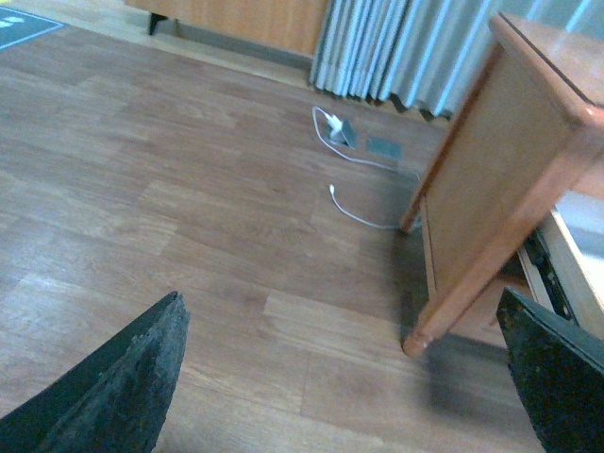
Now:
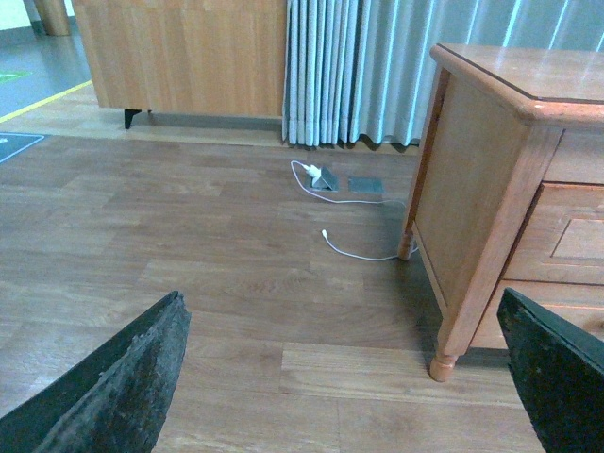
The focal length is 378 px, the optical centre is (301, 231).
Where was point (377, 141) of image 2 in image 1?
[407, 104]
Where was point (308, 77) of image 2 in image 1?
[350, 19]
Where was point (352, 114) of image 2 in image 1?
[387, 70]
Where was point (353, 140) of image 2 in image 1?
[382, 97]
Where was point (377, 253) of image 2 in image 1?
[379, 220]
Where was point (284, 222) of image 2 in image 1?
[294, 169]
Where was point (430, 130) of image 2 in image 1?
[466, 107]
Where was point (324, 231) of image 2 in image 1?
[331, 187]
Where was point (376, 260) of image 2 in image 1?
[376, 226]
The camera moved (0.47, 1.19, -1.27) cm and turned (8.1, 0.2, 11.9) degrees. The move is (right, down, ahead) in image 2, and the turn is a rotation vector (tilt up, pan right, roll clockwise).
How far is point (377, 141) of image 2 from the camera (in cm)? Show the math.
In image 1: (407, 104)
Lens distortion: small
Without the rotation = (407, 104) rotated by (-8.1, -0.2, -11.9) degrees = (380, 143)
Disparity in x = 380 − 377 = 3 px, too small to triangulate
Depth ≈ 167.7 cm
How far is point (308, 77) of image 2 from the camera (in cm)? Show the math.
In image 1: (350, 19)
Lens distortion: small
Without the rotation = (350, 19) rotated by (-8.1, -0.2, -11.9) degrees = (309, 79)
Disparity in y = 79 − 77 = 2 px, too small to triangulate
Depth ≈ 147.1 cm
